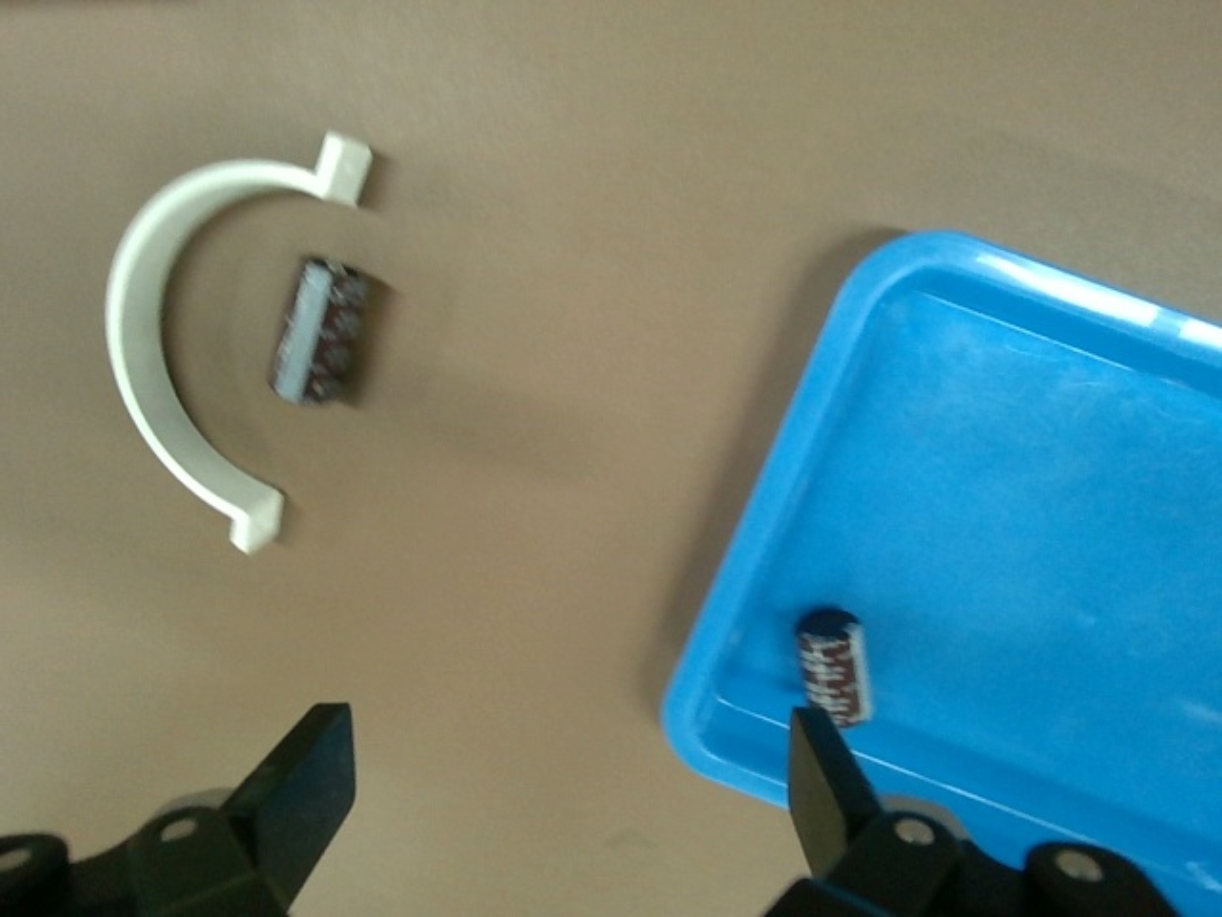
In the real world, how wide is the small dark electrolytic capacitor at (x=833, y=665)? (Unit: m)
Roughly 0.027 m.
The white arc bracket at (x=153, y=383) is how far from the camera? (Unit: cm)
Roughly 35.6 cm.
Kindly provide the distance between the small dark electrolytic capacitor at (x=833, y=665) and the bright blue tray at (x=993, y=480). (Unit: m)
Roughly 0.107 m.
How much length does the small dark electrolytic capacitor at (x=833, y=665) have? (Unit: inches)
Roughly 2.1 in.
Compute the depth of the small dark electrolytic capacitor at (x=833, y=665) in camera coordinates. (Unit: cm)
Roughly 32.4 cm.
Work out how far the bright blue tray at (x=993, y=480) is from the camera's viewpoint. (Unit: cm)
Roughly 32.0 cm.
